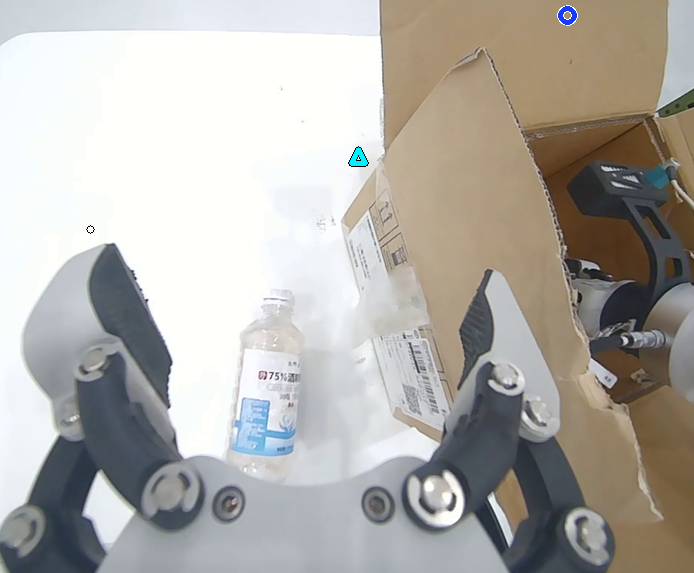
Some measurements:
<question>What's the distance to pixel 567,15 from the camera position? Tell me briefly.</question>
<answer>The camera sees pixel 567,15 at a depth of 10.8 inches.</answer>
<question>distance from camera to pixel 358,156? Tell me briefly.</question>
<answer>The camera's distance to pixel 358,156 comes out to 19.7 inches.</answer>
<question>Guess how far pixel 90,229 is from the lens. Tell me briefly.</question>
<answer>Pixel 90,229 sits 15.0 inches from the camera.</answer>
